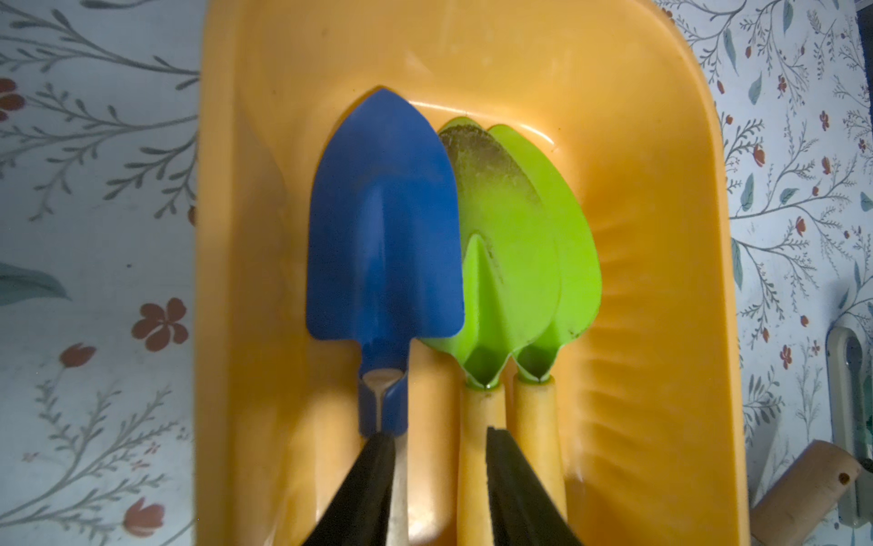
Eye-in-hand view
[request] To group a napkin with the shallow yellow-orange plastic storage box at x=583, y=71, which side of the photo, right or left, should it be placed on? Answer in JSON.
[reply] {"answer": "right"}
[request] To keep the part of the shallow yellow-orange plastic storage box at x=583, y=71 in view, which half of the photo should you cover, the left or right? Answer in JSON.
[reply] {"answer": "left"}
